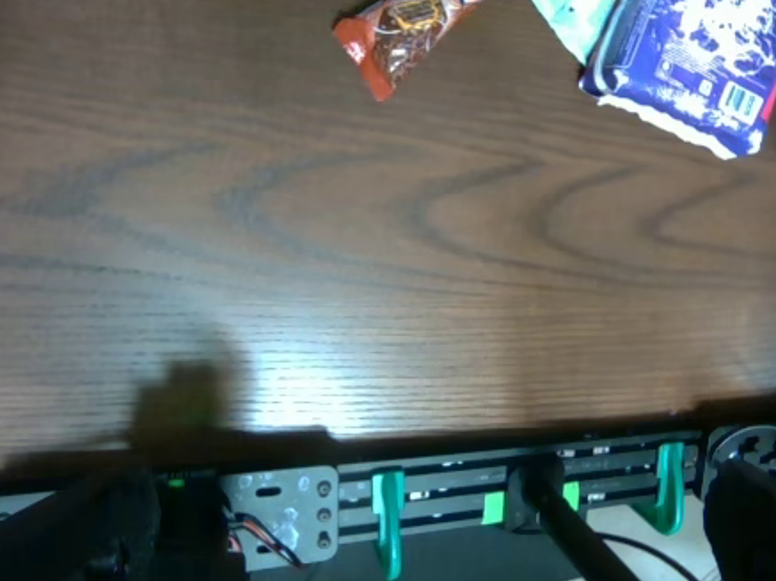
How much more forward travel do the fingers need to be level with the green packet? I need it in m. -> 0.340
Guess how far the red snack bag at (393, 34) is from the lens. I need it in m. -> 0.349
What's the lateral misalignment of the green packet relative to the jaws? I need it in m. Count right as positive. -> 0.094
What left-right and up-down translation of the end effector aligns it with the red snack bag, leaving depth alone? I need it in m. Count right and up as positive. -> (-0.023, 0.056)
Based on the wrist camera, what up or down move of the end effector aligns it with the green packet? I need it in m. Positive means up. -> 0.071
